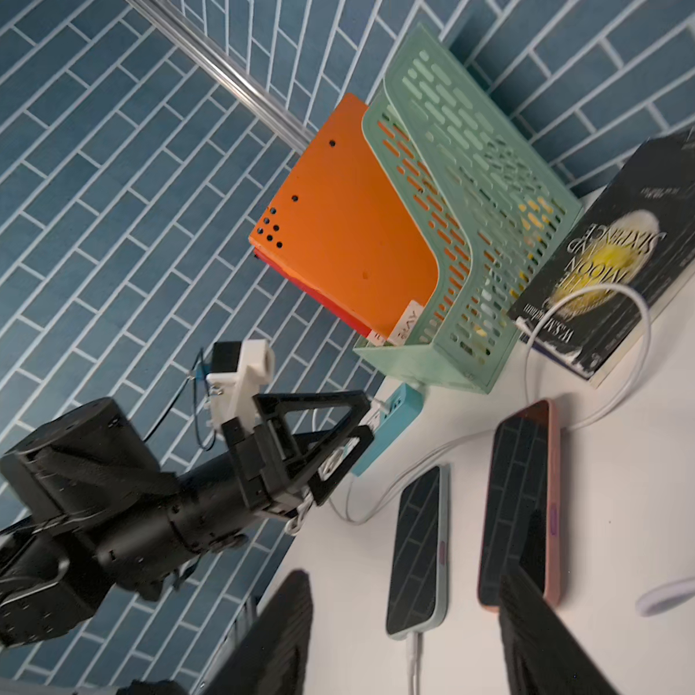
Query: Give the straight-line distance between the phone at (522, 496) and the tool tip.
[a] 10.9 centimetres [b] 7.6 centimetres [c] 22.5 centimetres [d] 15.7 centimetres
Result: c
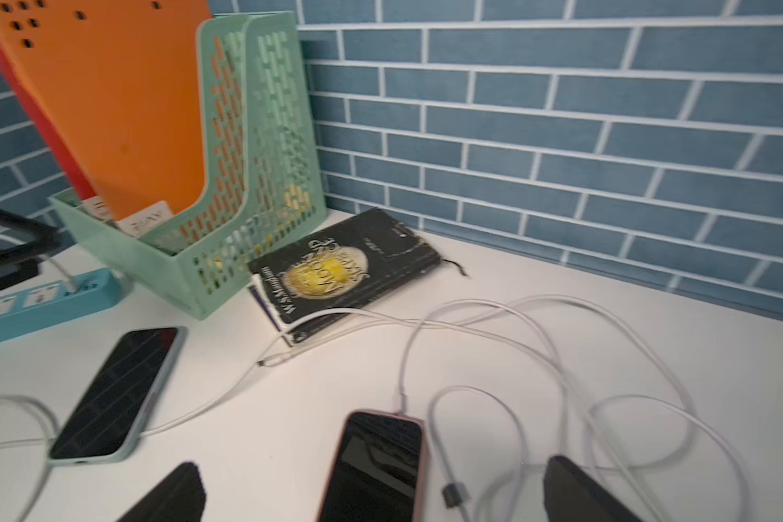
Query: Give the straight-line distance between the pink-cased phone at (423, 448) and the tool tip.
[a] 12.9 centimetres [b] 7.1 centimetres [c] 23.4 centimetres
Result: c
